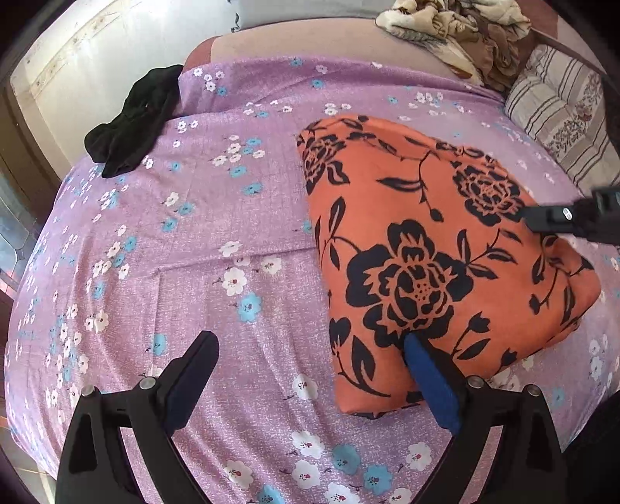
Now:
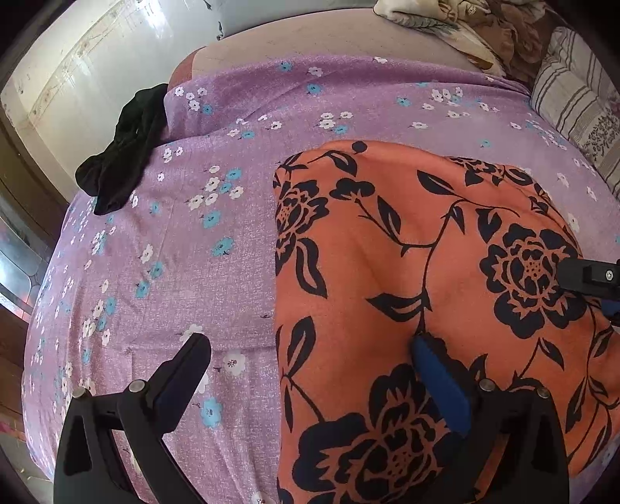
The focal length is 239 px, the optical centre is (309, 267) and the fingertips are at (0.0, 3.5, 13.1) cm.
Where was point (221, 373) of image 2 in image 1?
[260, 273]
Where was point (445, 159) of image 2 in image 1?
[423, 134]
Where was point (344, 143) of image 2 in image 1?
[351, 115]
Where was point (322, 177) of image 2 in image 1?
[339, 132]
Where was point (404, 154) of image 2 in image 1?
[395, 127]
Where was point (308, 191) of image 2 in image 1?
[330, 139]
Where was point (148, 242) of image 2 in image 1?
[172, 191]
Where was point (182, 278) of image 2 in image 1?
[214, 211]
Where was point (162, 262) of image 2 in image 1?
[190, 203]
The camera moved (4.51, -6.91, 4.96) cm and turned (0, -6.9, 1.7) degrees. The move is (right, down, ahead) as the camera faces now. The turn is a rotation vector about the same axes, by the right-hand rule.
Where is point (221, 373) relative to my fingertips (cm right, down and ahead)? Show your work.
Same point in image 1: (260, 273)
Lens distortion: too large to triangulate
Estimated depth ≈ 14.9 cm
Right of the camera ≈ -6.2 cm
Down from the camera ≈ 7.5 cm
From the fingertips = (right, down, depth) − fingertips = (-6.2, 7.5, 14.9) − (0.0, 3.5, 13.1) = (-6.2, 4.0, 1.8) cm
If I closed now, would that point be between the fingertips? no
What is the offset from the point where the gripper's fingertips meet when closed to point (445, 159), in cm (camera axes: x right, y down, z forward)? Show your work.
Same point in image 1: (423, 134)
Lens distortion: too large to triangulate
Estimated depth ≈ 13.6 cm
Right of the camera ≈ 9.6 cm
Down from the camera ≈ -7.6 cm
From the fingertips = (right, down, depth) − fingertips = (9.6, -7.6, 13.6) − (0.0, 3.5, 13.1) = (9.6, -11.1, 0.5) cm
If I closed now, would that point be between the fingertips? no
